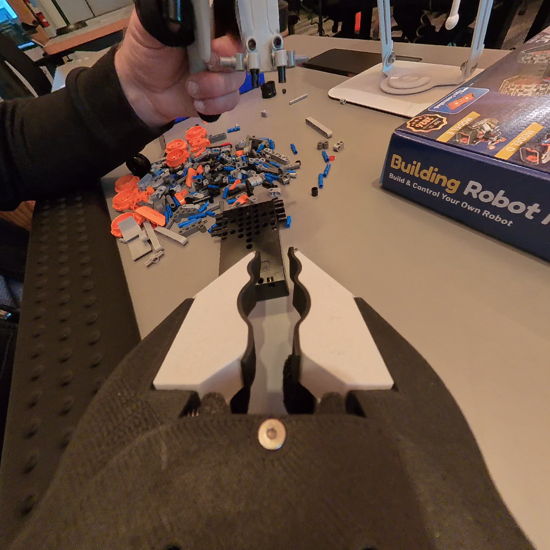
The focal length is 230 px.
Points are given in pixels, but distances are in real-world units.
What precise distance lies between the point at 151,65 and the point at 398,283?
0.293 meters

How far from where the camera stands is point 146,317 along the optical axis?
21.8 cm

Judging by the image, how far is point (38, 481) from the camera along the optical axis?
0.139 metres

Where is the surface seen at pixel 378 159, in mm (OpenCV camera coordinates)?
(128, -142, 285)

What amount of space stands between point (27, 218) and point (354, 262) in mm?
539

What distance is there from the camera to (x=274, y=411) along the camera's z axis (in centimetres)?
15.4

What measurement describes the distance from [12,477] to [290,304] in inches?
8.28

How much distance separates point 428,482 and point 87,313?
0.259 m

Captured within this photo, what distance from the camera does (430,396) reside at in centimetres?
6.1

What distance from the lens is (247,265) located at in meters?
0.115

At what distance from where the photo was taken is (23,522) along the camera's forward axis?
13.0 cm

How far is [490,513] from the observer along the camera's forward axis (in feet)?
0.138

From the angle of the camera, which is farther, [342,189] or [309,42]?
[309,42]

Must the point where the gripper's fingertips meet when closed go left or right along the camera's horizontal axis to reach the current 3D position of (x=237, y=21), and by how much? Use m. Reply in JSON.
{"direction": "left", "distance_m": 0.025}

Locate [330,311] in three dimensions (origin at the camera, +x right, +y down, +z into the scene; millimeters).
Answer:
(21, 14, 87)

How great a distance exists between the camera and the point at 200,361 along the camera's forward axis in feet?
0.226

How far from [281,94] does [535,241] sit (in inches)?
19.17

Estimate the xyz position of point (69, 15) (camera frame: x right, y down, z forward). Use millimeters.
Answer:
(-3958, -4994, 4443)

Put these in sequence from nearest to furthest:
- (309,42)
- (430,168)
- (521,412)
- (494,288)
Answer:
(521,412), (494,288), (430,168), (309,42)

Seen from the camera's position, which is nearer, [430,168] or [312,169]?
[430,168]

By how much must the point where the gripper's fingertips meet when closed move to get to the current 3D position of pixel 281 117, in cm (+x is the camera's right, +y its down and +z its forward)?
(1.1, -26.4, 25.6)

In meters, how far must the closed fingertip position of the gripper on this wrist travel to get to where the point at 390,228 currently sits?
0.134

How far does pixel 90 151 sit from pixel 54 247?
0.125 metres

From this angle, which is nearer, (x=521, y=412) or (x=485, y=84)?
(x=521, y=412)

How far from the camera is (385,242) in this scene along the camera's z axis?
0.701 ft

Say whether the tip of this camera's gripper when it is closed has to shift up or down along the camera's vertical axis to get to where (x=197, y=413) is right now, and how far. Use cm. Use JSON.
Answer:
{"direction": "down", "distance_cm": 5.2}

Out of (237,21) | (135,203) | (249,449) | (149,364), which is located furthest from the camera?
(135,203)
